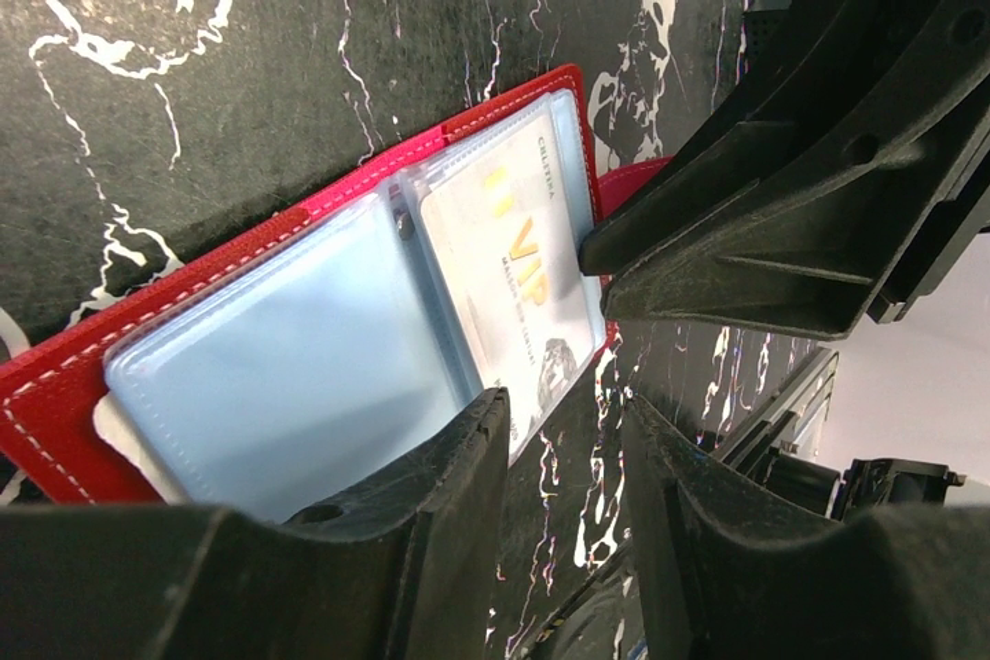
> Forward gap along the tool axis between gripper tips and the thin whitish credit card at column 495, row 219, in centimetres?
approximately 4 cm
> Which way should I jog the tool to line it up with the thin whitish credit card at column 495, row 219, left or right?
left
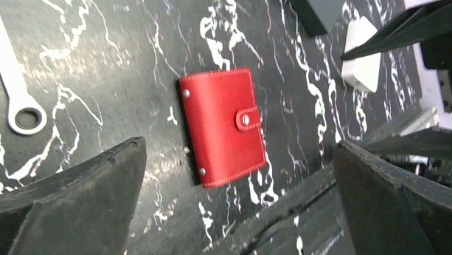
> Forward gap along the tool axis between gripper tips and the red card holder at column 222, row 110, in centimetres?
approximately 11 cm
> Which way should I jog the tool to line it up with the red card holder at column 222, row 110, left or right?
left
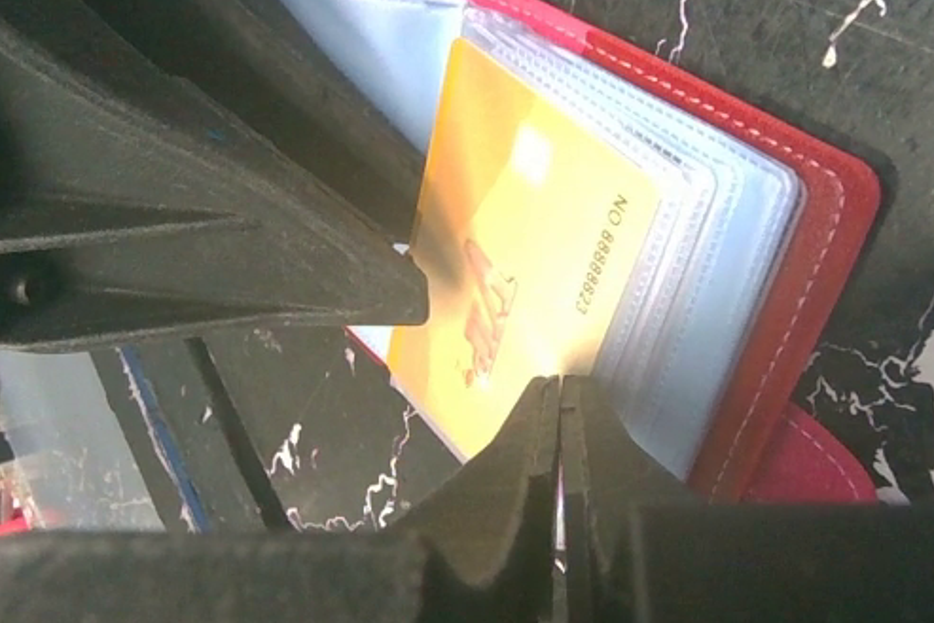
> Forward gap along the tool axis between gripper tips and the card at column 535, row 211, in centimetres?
approximately 2 cm
